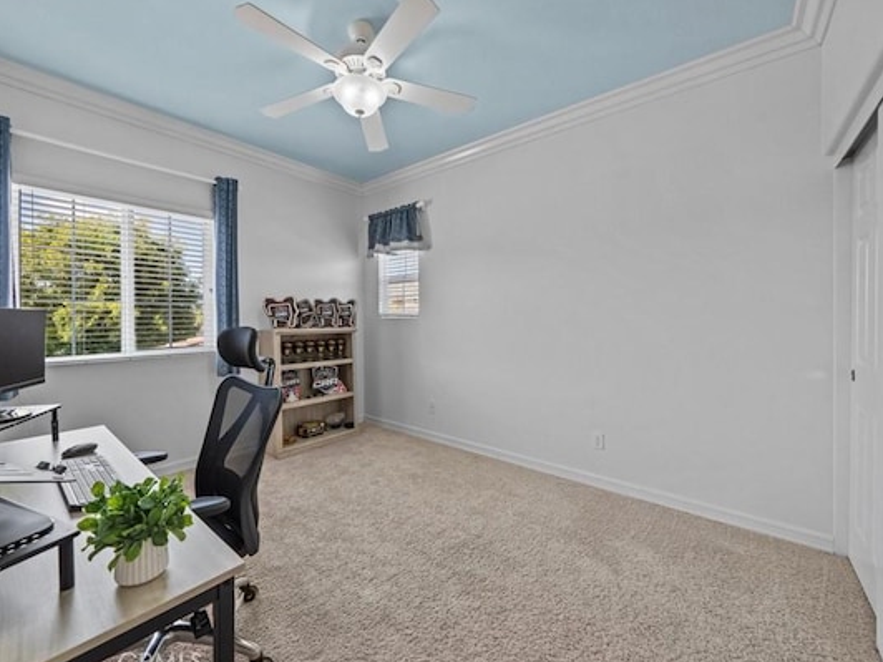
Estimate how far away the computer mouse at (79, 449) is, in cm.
174.0
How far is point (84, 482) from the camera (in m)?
1.484
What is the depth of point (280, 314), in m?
3.842
